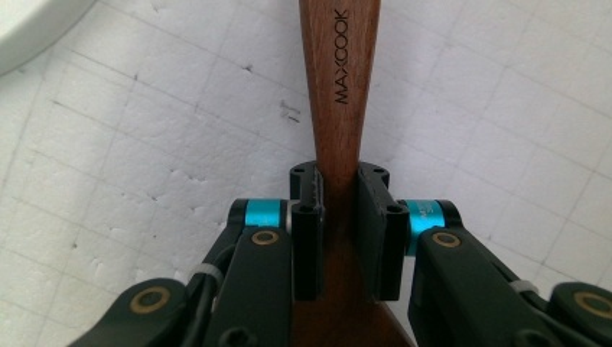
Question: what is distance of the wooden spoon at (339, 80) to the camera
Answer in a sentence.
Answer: In camera coordinates, the wooden spoon at (339, 80) has a depth of 7.9 centimeters.

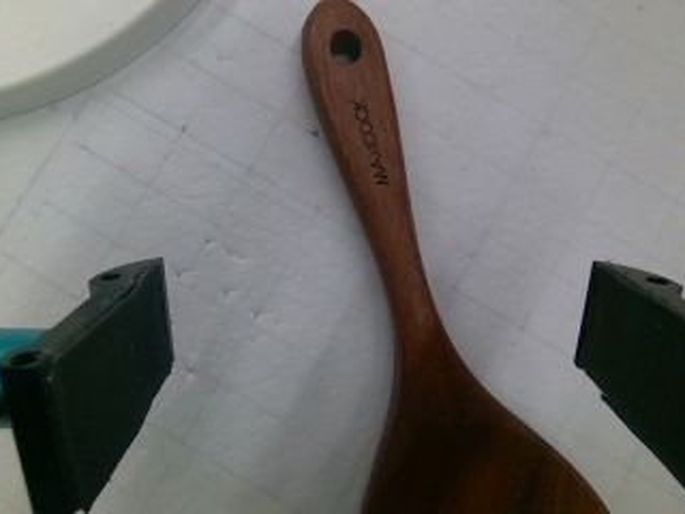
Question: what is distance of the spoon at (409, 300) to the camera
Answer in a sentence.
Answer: In camera coordinates, the spoon at (409, 300) has a depth of 13.2 centimeters.

